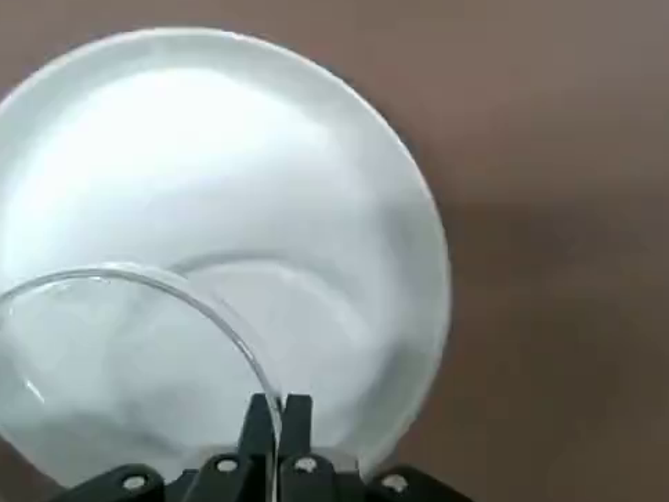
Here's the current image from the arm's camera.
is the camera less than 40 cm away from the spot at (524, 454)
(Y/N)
Y
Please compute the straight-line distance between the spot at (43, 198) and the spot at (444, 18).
roughly 16.1 cm
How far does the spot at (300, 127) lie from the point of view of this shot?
Estimated at 19.2 cm.
